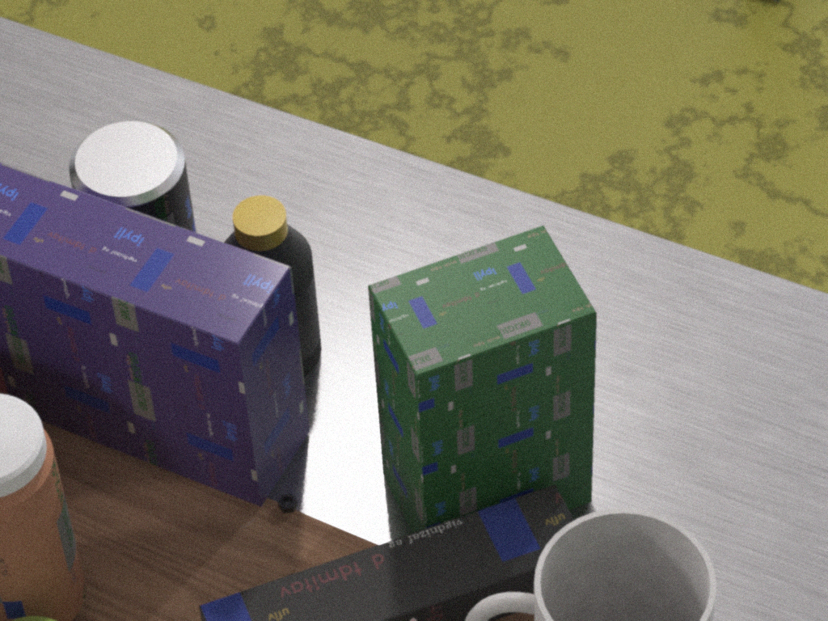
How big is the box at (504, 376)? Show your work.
True size ≈ 12.0 cm
Edge pixels: (376, 387), (595, 369)
Size in pixels = √((595 - 376)² + (387 - 369)²) = 220 px
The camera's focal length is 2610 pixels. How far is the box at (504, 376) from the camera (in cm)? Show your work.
Distance = focal length × true size / size in pixels = 2610 × 12.0 / 220 = 142.4 cm
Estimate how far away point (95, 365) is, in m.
1.44
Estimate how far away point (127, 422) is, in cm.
146.9
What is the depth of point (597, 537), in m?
1.34
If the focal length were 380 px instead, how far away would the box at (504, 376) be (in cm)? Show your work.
Distance = focal length × true size / size in pixels = 380 × 12.0 / 220 = 20.7 cm
